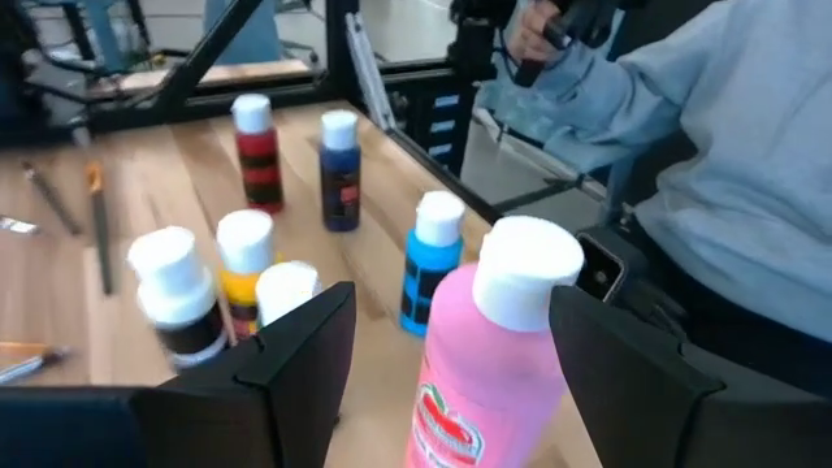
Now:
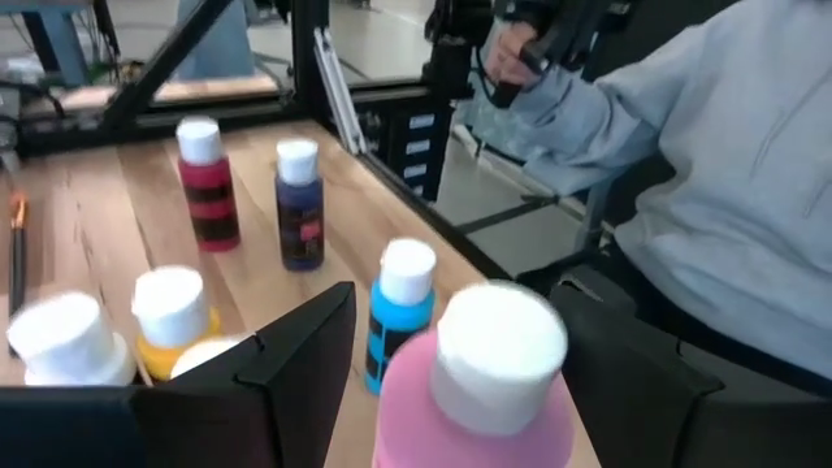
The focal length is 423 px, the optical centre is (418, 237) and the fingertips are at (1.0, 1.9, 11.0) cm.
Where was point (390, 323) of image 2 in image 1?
[426, 264]
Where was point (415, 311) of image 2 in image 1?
[447, 252]
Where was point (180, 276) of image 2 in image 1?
[253, 216]
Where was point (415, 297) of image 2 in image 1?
[446, 239]
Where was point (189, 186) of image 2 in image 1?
[243, 154]
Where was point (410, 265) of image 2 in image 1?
[441, 213]
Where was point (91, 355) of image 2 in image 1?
[188, 278]
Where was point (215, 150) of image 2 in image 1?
[266, 121]
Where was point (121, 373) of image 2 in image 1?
[207, 296]
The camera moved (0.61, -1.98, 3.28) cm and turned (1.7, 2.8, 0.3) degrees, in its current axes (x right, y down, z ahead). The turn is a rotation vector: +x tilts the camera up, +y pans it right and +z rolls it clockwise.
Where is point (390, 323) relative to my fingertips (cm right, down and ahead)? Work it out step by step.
Same point in image 1: (426, 264)
Lens distortion: small
Without the rotation = (426, 264) rotated by (-1.7, -2.8, -0.3) degrees = (405, 277)
Shift in y = 277 - 323 = -46 px
Pixels from centre = 277 - 237 = 40 px
Depth = (focal length · move down - pixels from centre · move ahead) / shift = (423 · (-1.98) - 40 · 3.28) / (-46) = (-837.54 - 131.2) / (-46) = -968.74 / (-46) = 21.1 cm
Right of the camera = (x - centre x) · depth / focal length = (390 - 418) · 21.1 / 423 = -1.4 cm
Down from the camera = (y - centre y) · depth / focal length = (323 - 237) · 21.1 / 423 = 4.3 cm
Offset = (right, down, depth) - fingertips = (-1.4, 4.3, 21.1) - (1.0, 1.9, 11.0) = (-2.4, 2.4, 10.1) cm
Would closing now pinch that exact spot? no
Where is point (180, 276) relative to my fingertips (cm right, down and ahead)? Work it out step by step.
Same point in image 1: (253, 216)
Lens distortion: small
Without the rotation = (253, 216) rotated by (-1.7, -2.8, -0.3) degrees = (229, 229)
Shift in x = 229 - 180 = 49 px
Pixels from centre = 229 - 418 = -189 px
Depth = (focal length · move right - pixels from centre · move ahead) / shift = (423 · 0.61 - (-189) · 3.28) / 49 = (258.03 - (-619.92)) / 49 = 877.95 / 49 = 17.9 cm
Right of the camera = (x - centre x) · depth / focal length = (180 - 418) · 17.9 / 423 = -10.1 cm
Down from the camera = (y - centre y) · depth / focal length = (276 - 237) · 17.9 / 423 = 1.7 cm
Offset = (right, down, depth) - fingertips = (-10.1, 1.7, 17.9) - (1.0, 1.9, 11.0) = (-11.1, -0.2, 6.9) cm
Would closing now pinch that exact spot? no
